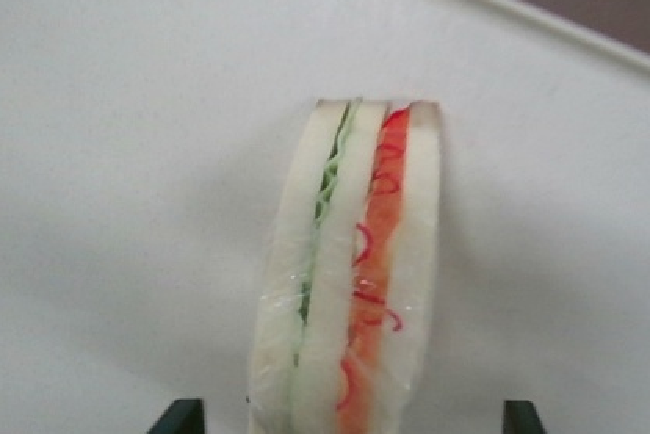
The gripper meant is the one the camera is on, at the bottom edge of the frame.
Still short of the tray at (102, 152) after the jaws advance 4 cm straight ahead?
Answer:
Yep
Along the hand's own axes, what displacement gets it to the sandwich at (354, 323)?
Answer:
Left: 0.1 cm / up: 2.4 cm / forward: 0.8 cm
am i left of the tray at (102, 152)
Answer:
Nope
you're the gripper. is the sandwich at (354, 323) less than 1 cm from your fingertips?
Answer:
Nope
